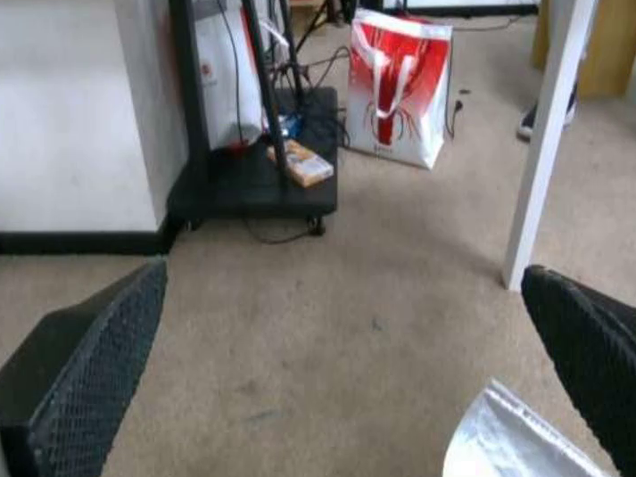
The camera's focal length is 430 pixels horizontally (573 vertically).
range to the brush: not in this picture
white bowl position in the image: not found
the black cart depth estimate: 1.131 metres
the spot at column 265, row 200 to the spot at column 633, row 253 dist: 0.863 metres
